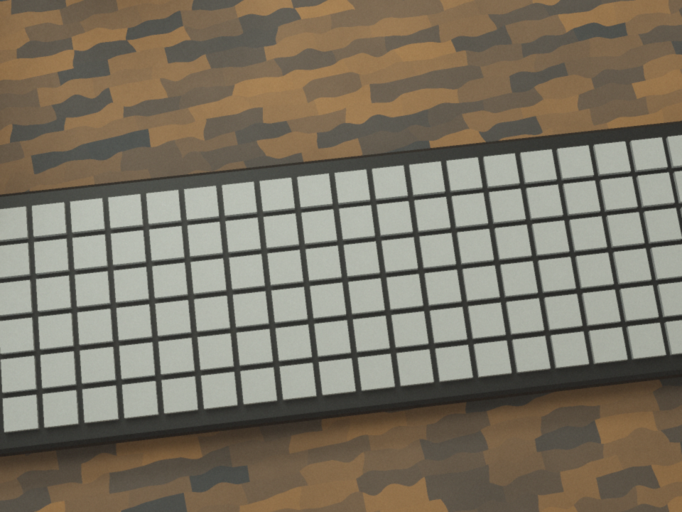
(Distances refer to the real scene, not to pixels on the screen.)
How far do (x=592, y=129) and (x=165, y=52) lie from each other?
229 mm

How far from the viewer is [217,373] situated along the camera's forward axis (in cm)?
60.4

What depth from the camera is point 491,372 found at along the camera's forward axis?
60.3 cm

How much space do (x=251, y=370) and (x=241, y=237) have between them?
67 millimetres

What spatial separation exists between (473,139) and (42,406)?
25.6cm

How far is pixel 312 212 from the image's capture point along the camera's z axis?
0.623m

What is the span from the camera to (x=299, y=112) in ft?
2.151

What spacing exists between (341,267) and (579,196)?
0.125 m

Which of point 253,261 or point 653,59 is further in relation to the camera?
point 653,59

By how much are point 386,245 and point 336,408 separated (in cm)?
8.4

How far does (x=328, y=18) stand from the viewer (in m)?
0.670

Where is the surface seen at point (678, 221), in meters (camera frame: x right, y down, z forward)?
(0.169, -0.017, 0.625)

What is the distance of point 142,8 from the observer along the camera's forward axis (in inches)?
26.39

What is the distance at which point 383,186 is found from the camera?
0.628 m

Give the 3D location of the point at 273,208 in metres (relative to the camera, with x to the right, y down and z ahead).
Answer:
(-0.034, -0.024, 0.624)

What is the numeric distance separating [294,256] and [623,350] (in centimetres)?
16.7

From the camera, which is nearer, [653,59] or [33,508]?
[33,508]

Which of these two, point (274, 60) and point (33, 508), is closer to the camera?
point (33, 508)

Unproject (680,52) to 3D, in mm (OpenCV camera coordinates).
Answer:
(182, -109, 668)

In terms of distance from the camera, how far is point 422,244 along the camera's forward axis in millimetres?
620

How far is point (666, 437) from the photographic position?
61.3 cm
